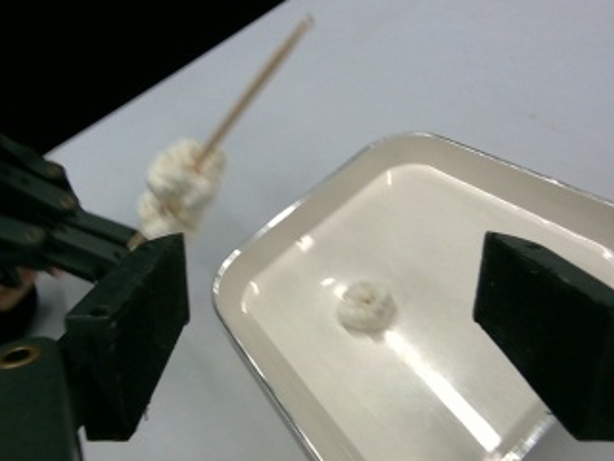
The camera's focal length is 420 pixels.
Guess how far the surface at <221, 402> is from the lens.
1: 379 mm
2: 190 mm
2
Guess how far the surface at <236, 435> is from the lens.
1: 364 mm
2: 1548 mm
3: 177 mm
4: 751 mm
3
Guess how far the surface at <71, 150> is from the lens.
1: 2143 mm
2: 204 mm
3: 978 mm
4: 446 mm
4
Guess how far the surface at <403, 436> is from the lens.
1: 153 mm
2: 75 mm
1
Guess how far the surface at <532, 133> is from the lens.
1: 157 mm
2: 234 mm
2
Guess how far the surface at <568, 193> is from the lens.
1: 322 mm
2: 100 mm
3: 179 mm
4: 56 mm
3
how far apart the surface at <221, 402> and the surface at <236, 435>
18 mm
